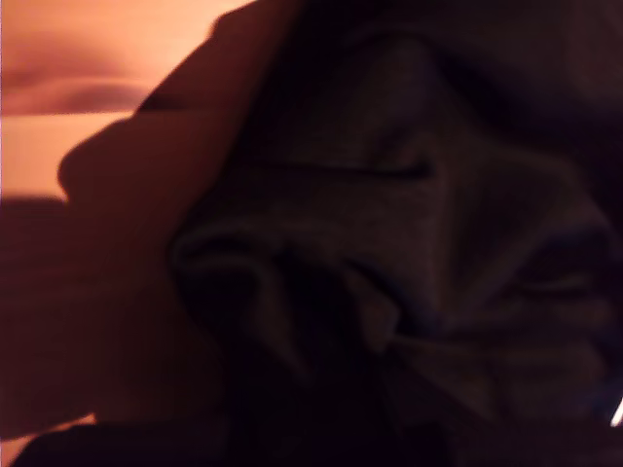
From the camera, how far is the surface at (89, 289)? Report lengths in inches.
5 inches
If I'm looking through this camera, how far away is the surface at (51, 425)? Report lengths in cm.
13 centimetres
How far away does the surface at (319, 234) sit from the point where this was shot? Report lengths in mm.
141 millimetres
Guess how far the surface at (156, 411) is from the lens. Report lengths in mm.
146 millimetres
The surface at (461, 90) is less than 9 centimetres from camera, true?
No
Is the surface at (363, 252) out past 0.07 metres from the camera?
Yes
